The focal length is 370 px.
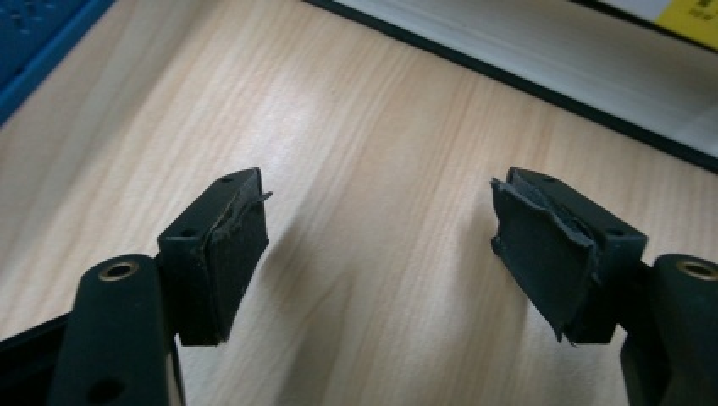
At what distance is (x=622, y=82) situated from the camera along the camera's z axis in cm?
11.1

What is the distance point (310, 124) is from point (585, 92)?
9.1 cm

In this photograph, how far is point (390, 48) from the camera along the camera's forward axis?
13.3 cm

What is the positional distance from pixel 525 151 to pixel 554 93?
0.024 metres

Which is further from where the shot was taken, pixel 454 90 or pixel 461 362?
pixel 454 90

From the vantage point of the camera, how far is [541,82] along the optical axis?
0.401ft

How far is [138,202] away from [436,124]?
99mm

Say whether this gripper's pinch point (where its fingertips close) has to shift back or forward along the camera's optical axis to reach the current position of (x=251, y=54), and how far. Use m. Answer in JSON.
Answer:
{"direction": "forward", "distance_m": 0.027}

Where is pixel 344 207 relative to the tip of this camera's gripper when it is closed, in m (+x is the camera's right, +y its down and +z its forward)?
(-0.009, 0.006, 0.004)

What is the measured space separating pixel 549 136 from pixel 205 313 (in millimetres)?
110

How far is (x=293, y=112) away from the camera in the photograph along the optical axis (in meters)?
0.125

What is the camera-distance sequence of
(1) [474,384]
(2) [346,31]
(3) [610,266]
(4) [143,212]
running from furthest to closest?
1. (2) [346,31]
2. (4) [143,212]
3. (1) [474,384]
4. (3) [610,266]

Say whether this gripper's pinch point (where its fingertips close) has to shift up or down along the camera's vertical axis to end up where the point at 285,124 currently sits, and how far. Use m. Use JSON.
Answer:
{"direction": "up", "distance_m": 0.022}

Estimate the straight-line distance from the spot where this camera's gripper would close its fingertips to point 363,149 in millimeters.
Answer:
17

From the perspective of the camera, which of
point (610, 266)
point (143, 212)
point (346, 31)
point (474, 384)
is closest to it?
point (610, 266)

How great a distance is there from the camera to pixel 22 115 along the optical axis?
0.130 meters

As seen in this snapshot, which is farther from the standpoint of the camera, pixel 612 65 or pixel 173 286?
pixel 612 65

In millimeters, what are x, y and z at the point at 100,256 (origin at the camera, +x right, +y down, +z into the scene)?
(-78, 16, 110)

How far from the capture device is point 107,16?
0.146 m

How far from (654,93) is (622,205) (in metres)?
0.034

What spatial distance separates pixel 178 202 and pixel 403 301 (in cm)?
7.6

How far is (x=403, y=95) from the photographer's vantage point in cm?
12.5

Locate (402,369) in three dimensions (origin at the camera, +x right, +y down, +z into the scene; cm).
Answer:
(1.1, 4.3, 9.5)

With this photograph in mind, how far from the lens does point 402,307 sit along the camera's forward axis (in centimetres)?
10.1

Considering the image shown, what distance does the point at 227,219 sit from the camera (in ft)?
0.248

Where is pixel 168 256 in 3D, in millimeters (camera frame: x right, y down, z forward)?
(-34, 9, 65)

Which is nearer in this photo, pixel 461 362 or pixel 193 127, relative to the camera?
pixel 461 362
